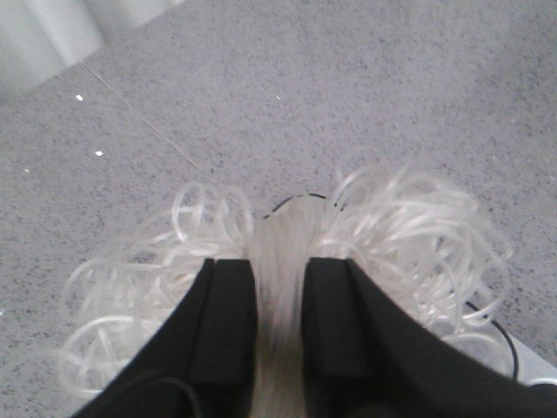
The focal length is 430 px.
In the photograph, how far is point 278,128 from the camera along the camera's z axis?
0.335m

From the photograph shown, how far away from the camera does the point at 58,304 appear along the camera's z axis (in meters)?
0.268

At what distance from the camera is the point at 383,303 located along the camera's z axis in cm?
8.9

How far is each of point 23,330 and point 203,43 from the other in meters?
0.285

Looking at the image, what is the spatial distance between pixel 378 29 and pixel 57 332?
35.0 cm

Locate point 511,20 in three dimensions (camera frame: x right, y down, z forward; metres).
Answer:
(0.203, -0.148, 0.376)

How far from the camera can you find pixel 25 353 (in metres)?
0.251

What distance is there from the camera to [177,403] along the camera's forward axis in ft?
0.211

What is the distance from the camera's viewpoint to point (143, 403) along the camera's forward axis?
0.064 metres

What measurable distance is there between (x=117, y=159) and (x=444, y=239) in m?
0.261

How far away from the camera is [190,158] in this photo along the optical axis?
0.328 metres

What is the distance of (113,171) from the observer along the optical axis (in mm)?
329

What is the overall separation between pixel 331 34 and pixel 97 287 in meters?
0.311

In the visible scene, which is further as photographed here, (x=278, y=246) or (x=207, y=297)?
(x=278, y=246)

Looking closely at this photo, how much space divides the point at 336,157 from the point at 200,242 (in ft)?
0.573

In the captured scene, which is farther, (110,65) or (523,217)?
(110,65)

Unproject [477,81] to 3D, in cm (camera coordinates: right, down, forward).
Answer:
(15.5, -8.5, 33.7)

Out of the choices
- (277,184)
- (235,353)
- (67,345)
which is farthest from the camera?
(277,184)

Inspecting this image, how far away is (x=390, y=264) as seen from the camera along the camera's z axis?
0.139 m

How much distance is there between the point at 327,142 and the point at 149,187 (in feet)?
0.448

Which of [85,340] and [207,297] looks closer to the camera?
[207,297]

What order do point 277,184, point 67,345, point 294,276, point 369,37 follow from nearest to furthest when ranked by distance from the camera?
point 294,276, point 67,345, point 277,184, point 369,37

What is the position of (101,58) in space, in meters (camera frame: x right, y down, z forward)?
(-0.174, -0.128, 0.420)
